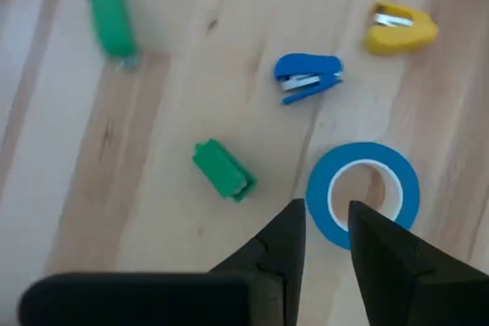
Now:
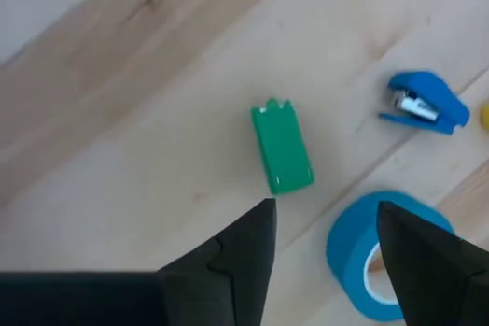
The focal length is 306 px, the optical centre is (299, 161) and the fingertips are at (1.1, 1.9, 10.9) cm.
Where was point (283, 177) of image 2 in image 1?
[223, 186]
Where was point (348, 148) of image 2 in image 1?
[279, 139]
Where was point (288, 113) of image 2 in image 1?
[213, 145]
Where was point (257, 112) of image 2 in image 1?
[192, 157]
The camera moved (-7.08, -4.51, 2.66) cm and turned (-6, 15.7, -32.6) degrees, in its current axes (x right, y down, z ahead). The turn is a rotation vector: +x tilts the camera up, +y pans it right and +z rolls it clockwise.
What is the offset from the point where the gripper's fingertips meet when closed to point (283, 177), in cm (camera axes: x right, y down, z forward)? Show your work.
Match in image 1: (223, 186)
Lens distortion: small
With the camera's turn undone = (223, 186) rotated by (6, -15.7, 32.6) degrees = (137, 81)
Parallax in x = 137 - 283 = -146 px
Pixels from centre = 137 - 299 = -162 px
Depth = (focal length * move right - pixels from centre * move ahead) / parallax = (306 * (-7.08) - (-162) * 2.66) / (-146) = (-2166.48 - (-430.92)) / (-146) = -1735.56 / (-146) = 11.9 cm
Right of the camera = (x - centre x) * depth / focal length = (283 - 299) * 11.9 / 306 = -0.6 cm
Down from the camera = (y - centre y) * depth / focal length = (177 - 161) * 11.9 / 306 = 0.6 cm
Offset = (right, down, depth) - fingertips = (-0.6, 0.6, 11.9) - (1.1, 1.9, 10.9) = (-1.7, -1.3, 1.0) cm
Between the fingers? maybe
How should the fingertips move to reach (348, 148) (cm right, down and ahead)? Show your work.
Match in image 1: (279, 139)
Lens distortion: small
With the camera's turn undone = (279, 139) rotated by (6, -15.7, 32.6) degrees = (221, 74)
Parallax in x = 221 - 348 = -127 px
Pixels from centre = 221 - 299 = -78 px
Depth = (focal length * move right - pixels from centre * move ahead) / parallax = (306 * (-7.08) - (-78) * 2.66) / (-127) = (-2166.48 - (-207.48)) / (-127) = -1959 / (-127) = 15.4 cm
Right of the camera = (x - centre x) * depth / focal length = (348 - 299) * 15.4 / 306 = 2.5 cm
Down from the camera = (y - centre y) * depth / focal length = (148 - 161) * 15.4 / 306 = -0.7 cm
Offset = (right, down, depth) - fingertips = (2.5, -0.7, 15.4) - (1.1, 1.9, 10.9) = (1.4, -2.6, 4.5) cm
Between the fingers? no
